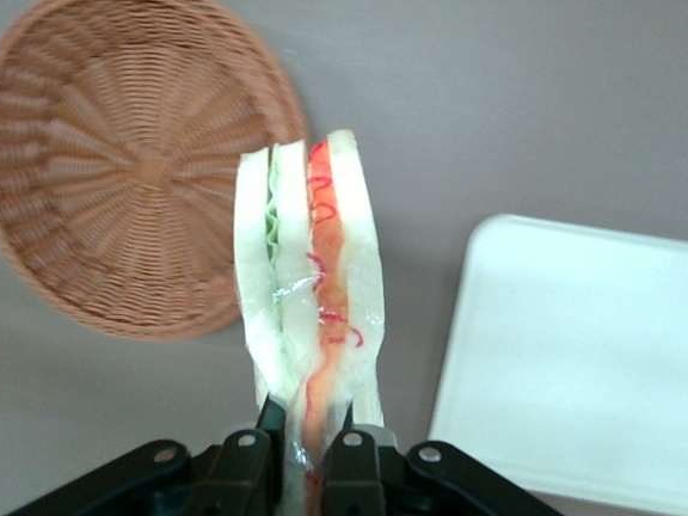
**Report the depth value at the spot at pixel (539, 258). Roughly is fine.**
Roughly 0.42m from the viewpoint.

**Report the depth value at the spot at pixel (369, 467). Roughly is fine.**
Roughly 0.11m from the viewpoint.

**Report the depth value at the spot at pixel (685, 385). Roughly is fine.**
Roughly 0.44m from the viewpoint.

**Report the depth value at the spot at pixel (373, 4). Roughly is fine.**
Roughly 0.39m from the viewpoint.

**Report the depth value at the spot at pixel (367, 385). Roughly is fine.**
Roughly 0.14m from the viewpoint.

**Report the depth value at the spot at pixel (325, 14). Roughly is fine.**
Roughly 0.40m from the viewpoint.

